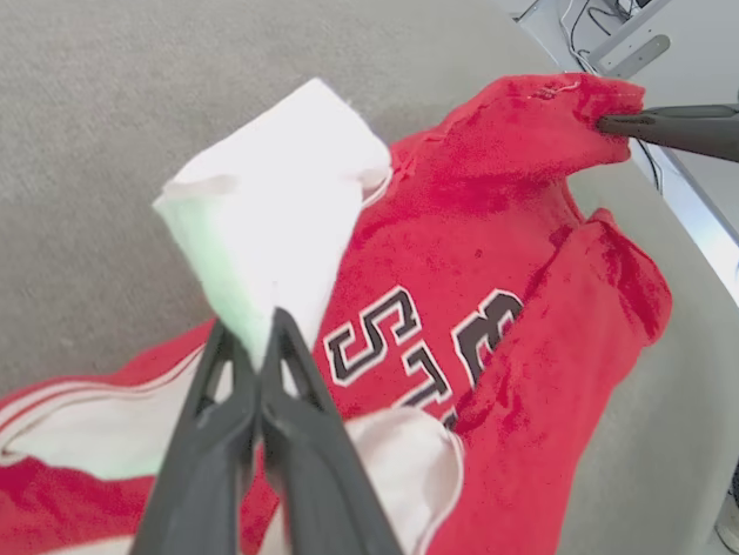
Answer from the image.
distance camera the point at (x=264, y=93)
Around 32.6 cm

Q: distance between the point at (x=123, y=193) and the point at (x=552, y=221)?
Around 29.1 cm

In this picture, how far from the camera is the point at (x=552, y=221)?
Around 42.2 cm

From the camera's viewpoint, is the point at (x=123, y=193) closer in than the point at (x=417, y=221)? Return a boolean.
True

